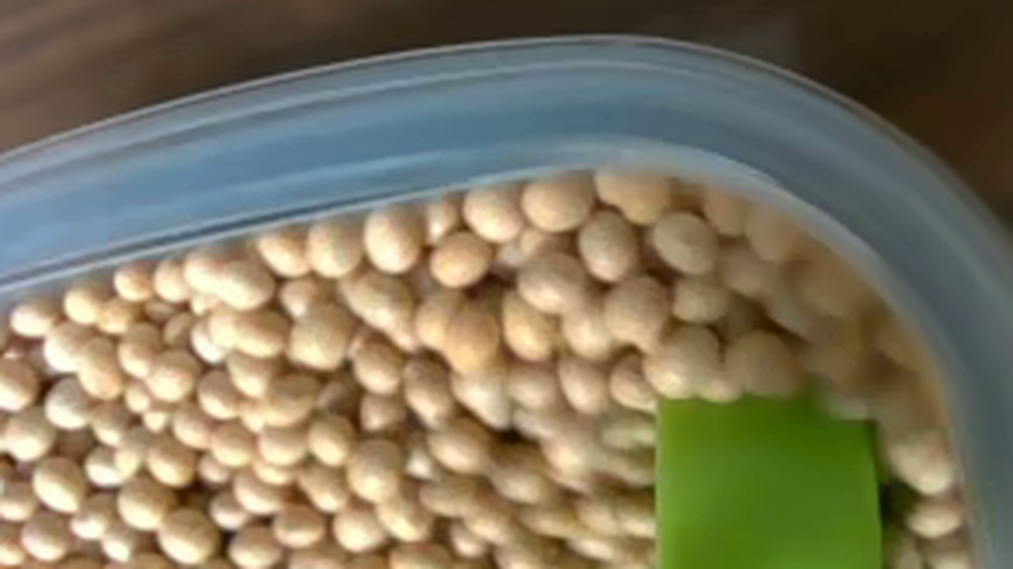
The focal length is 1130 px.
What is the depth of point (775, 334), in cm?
11.1
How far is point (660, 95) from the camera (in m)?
0.093
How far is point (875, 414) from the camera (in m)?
0.112
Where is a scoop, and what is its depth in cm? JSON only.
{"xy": [768, 466], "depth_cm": 11.1}
